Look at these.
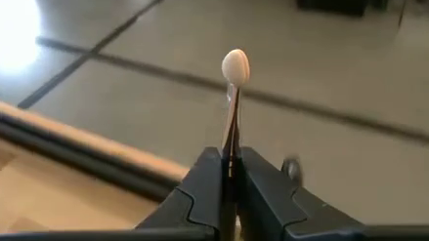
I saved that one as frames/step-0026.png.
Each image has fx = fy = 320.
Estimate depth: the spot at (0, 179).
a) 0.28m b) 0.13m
a
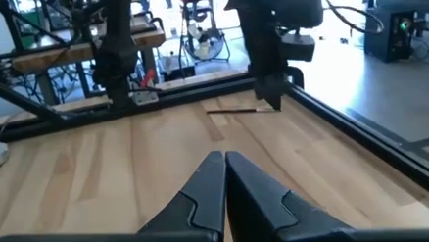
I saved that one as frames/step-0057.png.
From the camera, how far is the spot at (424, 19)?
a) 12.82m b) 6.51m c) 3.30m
c
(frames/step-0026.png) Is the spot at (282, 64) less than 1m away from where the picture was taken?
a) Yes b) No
b
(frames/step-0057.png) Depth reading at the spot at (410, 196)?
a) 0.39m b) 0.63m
a
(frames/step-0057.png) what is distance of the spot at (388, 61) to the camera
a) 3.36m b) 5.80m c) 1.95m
a
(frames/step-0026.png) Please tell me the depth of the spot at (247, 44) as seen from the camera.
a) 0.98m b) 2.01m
b
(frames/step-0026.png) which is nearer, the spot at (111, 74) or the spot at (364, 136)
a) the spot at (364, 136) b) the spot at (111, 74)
a
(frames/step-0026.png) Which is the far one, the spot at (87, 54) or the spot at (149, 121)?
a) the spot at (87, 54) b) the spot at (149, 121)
a
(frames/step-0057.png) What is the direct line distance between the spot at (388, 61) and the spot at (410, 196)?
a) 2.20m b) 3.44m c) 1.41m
b
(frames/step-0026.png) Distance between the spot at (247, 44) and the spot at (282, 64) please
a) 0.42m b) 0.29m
b
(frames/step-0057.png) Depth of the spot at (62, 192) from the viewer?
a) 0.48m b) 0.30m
a
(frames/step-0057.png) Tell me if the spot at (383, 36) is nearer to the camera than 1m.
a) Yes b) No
b
